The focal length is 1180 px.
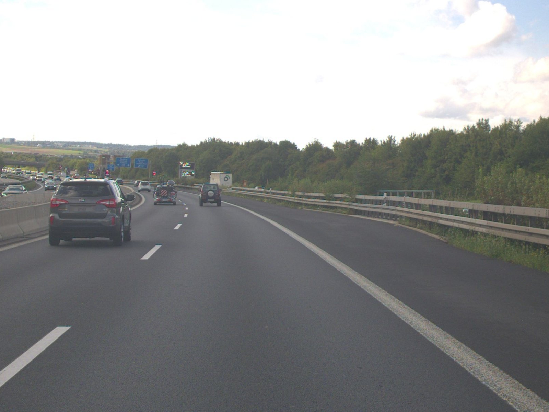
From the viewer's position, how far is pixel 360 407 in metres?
8.13

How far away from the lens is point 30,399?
334 inches

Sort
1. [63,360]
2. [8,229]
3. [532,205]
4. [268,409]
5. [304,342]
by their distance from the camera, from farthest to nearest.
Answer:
1. [8,229]
2. [532,205]
3. [304,342]
4. [63,360]
5. [268,409]

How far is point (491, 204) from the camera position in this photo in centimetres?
3120

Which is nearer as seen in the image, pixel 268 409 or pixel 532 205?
pixel 268 409

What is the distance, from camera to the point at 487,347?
11.5 meters

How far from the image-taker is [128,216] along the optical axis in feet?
94.4

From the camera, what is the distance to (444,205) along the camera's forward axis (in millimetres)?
41284

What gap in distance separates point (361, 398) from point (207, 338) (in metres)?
3.58

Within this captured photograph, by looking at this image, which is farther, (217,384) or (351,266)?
(351,266)

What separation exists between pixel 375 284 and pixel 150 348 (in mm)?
7761

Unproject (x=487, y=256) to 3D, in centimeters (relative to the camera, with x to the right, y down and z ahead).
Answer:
(463, 109, 2568)

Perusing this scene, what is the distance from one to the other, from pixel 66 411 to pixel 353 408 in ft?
6.49

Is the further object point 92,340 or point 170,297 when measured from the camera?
point 170,297

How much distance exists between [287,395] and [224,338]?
332 centimetres

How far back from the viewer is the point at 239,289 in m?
17.3

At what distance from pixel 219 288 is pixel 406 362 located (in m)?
7.36

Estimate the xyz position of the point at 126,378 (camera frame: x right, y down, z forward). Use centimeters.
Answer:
(-117, 136, 932)

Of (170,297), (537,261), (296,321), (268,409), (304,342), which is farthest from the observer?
(537,261)

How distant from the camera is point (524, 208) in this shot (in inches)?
1081

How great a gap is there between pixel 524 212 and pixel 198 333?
54.7 feet

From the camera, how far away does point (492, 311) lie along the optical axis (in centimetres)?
1460

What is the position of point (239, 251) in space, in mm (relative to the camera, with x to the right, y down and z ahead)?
(-789, 1026, 26698)
